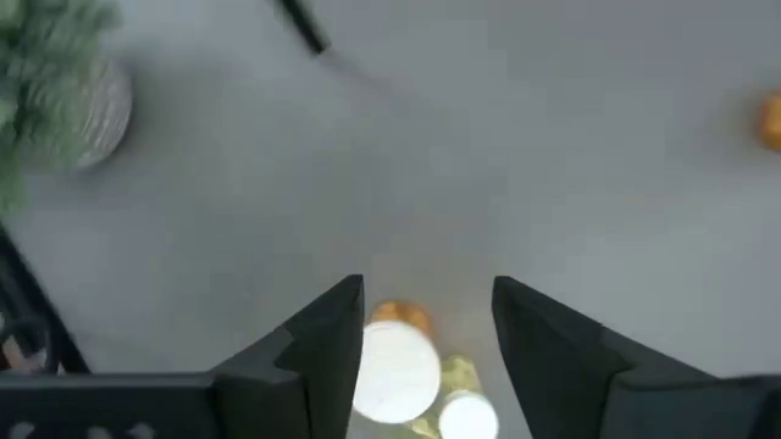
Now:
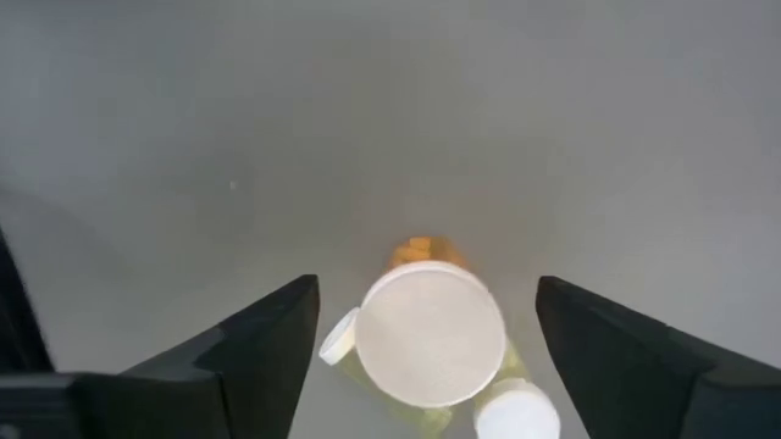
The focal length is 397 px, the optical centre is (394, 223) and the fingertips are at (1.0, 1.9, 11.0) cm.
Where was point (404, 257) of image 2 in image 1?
[376, 318]
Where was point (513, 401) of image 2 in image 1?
[460, 405]
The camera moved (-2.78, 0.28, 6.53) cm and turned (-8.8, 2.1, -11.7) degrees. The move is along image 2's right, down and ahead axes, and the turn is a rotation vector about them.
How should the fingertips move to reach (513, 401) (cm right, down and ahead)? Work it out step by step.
In image 1: (460, 405)
Lens distortion: small
Without the rotation = (460, 405) rotated by (8.8, -2.1, 11.7) degrees = (412, 343)
Parallax in x = 412 - 513 = -101 px
Pixels from centre = 412 - 394 = 18 px
Depth = (focal length * move right - pixels from centre * move ahead) / parallax = (397 * (-2.78) - 18 * 6.53) / (-101) = (-1103.66 - 117.54) / (-101) = -1221.2 / (-101) = 12.1 cm
Right of the camera = (x - centre x) * depth / focal length = (513 - 394) * 12.1 / 397 = 3.6 cm
Down from the camera = (y - centre y) * depth / focal length = (401 - 223) * 12.1 / 397 = 5.4 cm
Offset = (right, down, depth) - fingertips = (3.6, 5.4, 12.1) - (1.0, 1.9, 11.0) = (2.6, 3.5, 1.1) cm
Would closing now pinch that exact spot? no
